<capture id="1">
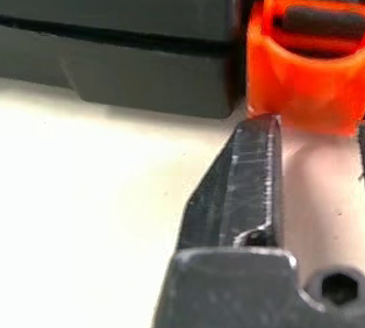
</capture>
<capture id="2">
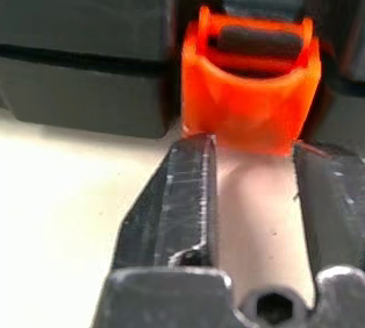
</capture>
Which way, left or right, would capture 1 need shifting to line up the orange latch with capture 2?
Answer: Left.
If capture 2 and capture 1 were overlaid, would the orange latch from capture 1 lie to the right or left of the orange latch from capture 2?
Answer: Right.
